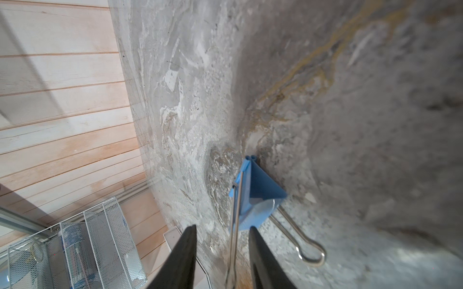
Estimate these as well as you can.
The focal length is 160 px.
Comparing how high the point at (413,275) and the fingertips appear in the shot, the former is lower.
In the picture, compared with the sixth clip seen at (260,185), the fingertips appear lower.
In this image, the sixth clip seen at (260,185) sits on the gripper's right.
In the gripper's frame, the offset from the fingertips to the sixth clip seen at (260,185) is 0.9 inches to the right, 0.8 inches up and 0.7 inches forward.
